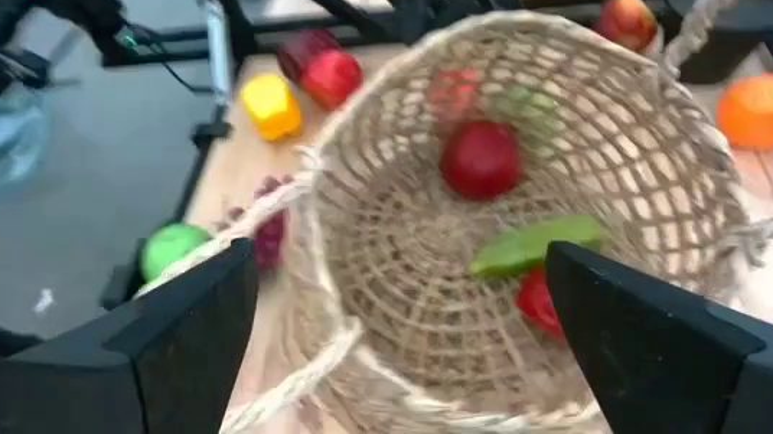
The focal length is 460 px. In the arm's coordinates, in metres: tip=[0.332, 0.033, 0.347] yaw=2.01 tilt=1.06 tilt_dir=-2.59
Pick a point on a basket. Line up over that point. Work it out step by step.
Basket: pixel (514, 204)
Going straight down, the gripper lands at: (445, 414)
Offset right in the picture: about 0.090 m
Offset up in the picture: about 0.248 m
Picture right, in the arm's axes = (cos(yaw), sin(yaw)) = (cos(2.01), sin(2.01)) = (-0.425, 0.905)
Picture up, in the arm's axes = (-sin(yaw), cos(yaw)) = (-0.905, -0.425)
Move = offset right * picture right + offset up * picture up = 0.090 * (-0.425, 0.905) + 0.248 * (-0.905, -0.425) = (-0.263, -0.024) m
New position = tip + move = (0.332, 0.033) + (-0.263, -0.024) = (0.069, 0.009) m
Length of the move = sqrt((-0.263)^2 + (-0.024)^2) = 0.264 m
Already lined up (within 0.02 m)? 0.264 >= 0.02, so no
